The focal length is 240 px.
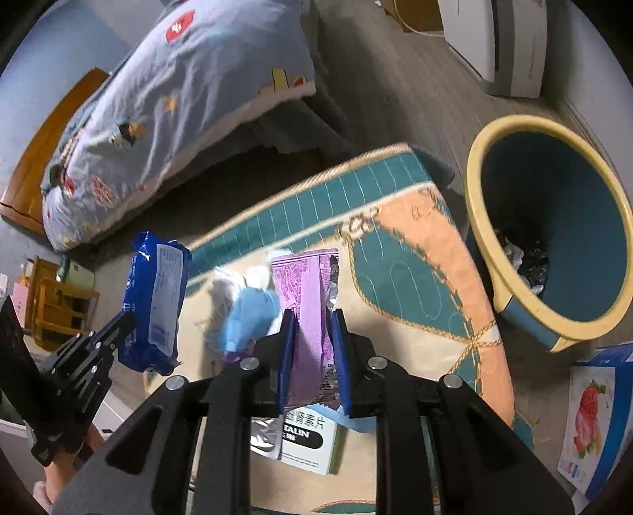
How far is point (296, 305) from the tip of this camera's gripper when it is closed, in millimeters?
18

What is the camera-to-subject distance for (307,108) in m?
0.410

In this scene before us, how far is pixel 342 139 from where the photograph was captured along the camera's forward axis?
0.510 m

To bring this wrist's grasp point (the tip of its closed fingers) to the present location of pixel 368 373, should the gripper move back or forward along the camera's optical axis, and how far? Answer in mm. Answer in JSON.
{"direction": "back", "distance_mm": 55}

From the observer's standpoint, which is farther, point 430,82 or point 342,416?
point 430,82

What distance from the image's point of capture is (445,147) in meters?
0.485

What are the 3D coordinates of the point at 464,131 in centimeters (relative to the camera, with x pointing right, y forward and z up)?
(39.1, 47.5, 33.0)

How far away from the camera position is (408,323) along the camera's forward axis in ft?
0.661

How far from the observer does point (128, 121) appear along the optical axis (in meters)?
0.378

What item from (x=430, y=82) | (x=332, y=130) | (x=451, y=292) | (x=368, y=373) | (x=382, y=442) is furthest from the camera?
(x=430, y=82)

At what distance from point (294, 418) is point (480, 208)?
0.254 m

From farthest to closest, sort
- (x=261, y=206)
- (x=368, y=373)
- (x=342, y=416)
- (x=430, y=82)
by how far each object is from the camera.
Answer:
(x=430, y=82) > (x=261, y=206) > (x=342, y=416) > (x=368, y=373)

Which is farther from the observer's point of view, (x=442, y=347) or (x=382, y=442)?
(x=442, y=347)

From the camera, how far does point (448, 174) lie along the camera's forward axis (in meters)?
0.348

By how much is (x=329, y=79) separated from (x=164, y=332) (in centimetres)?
96.9

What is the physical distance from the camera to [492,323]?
0.166 m

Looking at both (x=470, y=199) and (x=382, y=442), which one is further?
(x=470, y=199)

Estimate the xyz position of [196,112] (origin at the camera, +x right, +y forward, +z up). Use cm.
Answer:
(-20.8, 34.0, 26.3)

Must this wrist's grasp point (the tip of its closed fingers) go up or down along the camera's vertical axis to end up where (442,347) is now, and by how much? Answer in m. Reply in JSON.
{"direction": "down", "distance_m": 0.040}

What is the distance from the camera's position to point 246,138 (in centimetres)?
46.0

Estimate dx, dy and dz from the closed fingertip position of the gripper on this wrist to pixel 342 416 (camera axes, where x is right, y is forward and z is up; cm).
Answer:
(2.2, 3.8, -9.1)

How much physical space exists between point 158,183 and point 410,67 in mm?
914

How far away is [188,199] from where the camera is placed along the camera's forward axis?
2.663ft

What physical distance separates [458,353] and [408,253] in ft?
0.345

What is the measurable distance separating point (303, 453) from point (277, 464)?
0.183 ft

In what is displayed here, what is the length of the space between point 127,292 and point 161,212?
2.909 feet

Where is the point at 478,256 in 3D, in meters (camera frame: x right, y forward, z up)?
(0.157, 0.193, 0.003)
